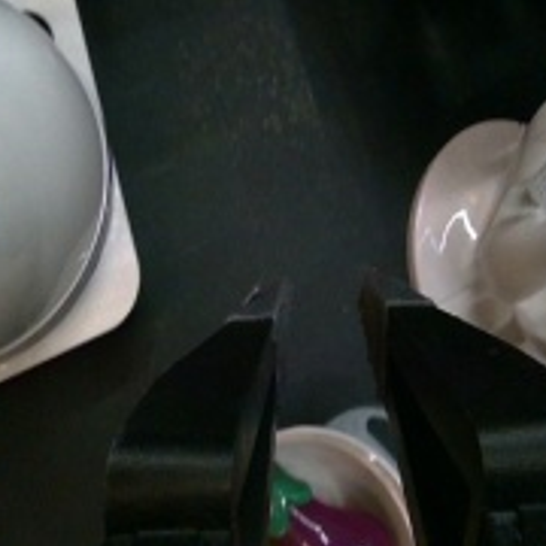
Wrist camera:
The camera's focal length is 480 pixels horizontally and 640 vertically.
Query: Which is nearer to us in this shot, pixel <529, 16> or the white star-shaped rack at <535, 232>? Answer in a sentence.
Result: Between the white star-shaped rack at <535, 232> and pixel <529, 16>, the nearer to the camera turns out to be the white star-shaped rack at <535, 232>.
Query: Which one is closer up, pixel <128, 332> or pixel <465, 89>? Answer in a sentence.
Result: Out of pixel <128, 332> and pixel <465, 89>, closest to the camera is pixel <128, 332>.
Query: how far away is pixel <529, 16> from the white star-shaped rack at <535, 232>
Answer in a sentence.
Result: Going straight from the white star-shaped rack at <535, 232> to pixel <529, 16> covers 19 centimeters.
